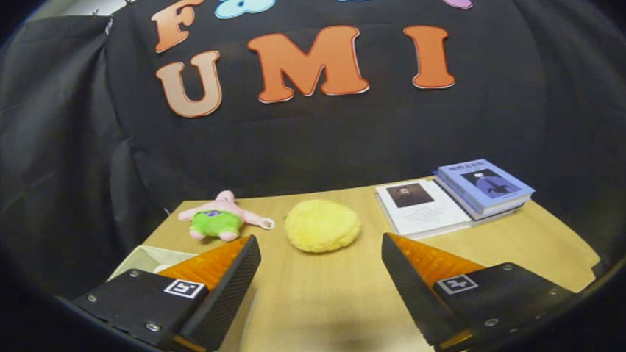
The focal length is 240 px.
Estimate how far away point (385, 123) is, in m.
0.74
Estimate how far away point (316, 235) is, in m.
0.43
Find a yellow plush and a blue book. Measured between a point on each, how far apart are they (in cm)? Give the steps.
Yellow plush: pixel (324, 225), depth ≈ 44.5 cm
Blue book: pixel (491, 189), depth ≈ 48.0 cm
Difference across the image ≈ 41.8 cm
Depth difference = 48.0 − 44.5 = 3.5 cm
Distance = √(difference across the image² + depth difference²) = √(41.8² + 3.5²) = 41.9 cm
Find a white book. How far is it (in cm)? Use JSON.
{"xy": [425, 214], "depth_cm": 53.4}
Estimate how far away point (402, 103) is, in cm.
70.7
